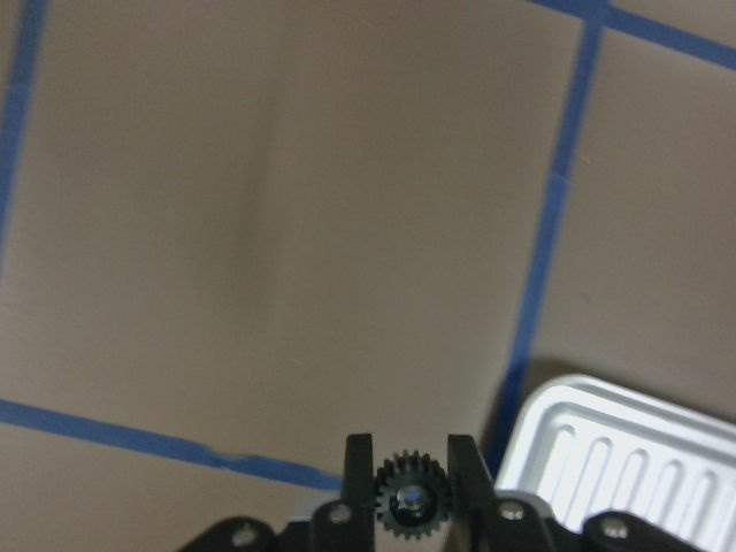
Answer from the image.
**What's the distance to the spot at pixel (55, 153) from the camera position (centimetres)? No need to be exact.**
23 cm

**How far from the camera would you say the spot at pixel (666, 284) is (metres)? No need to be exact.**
0.26 m

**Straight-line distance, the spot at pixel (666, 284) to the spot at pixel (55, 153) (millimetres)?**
286 mm

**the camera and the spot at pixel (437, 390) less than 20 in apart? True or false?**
true

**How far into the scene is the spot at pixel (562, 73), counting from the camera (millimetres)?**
247 mm

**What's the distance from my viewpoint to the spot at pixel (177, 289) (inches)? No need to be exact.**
9 in

